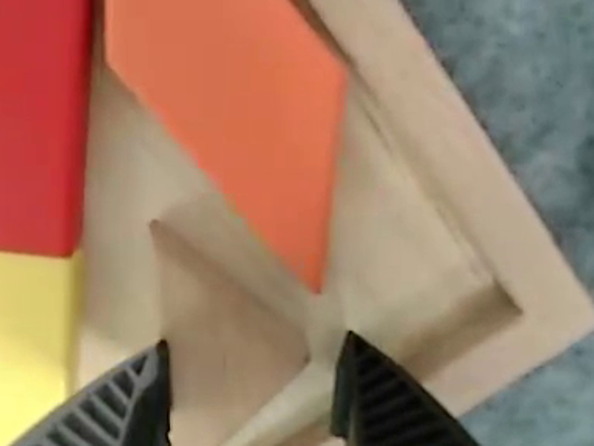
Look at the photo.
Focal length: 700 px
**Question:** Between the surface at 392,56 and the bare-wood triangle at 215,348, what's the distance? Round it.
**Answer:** approximately 6 cm

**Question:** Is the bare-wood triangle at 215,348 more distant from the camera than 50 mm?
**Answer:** yep

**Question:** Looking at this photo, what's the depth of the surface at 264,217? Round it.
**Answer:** approximately 11 cm

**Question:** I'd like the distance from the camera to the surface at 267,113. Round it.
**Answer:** approximately 11 cm

